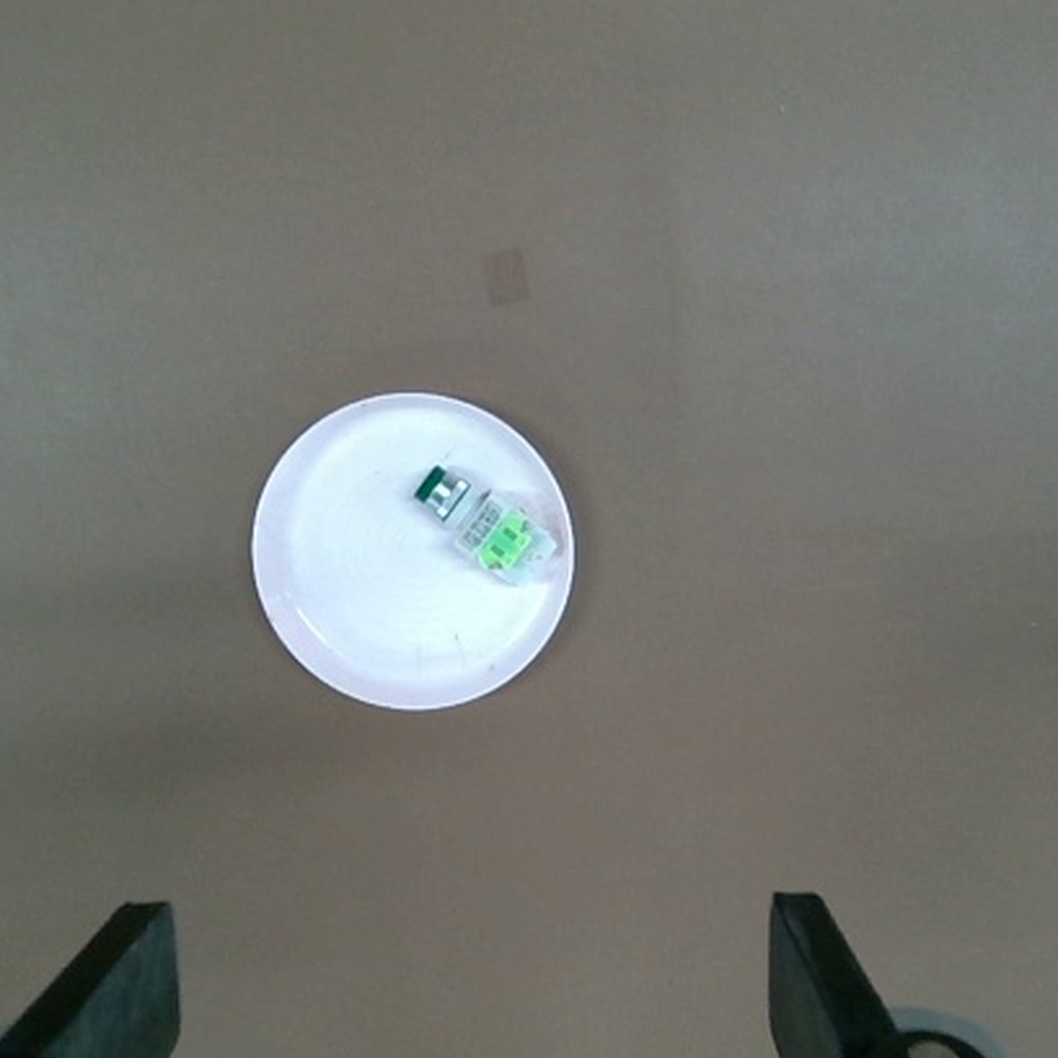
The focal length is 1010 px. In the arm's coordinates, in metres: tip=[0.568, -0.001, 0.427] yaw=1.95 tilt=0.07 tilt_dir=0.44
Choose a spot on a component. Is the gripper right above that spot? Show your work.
Component: at (485, 526)
Spot straight below the gripper: (522, 538)
Error right in the picture ≈ -0.021 m
Error up in the picture ≈ 0.007 m
Picture right, in the arm's axes = (cos(yaw), sin(yaw)) = (cos(1.95), sin(1.95)) = (-0.370, 0.929)
Picture up, in the arm's axes = (-sin(yaw), cos(yaw)) = (-0.929, -0.370)
Move = error right × picture right + error up × picture up = -0.021 × (-0.370, 0.929) + 0.007 × (-0.929, -0.370) = (0.001, -0.022) m
Target = tip + move = (0.568, -0.001) + (0.001, -0.022) = (0.569, -0.023) m
Length of the move = √(0.001² + (-0.022)²) = 0.022 m
Lined up (within 0.02 m)? 0.022 ≥ 0.02, so no
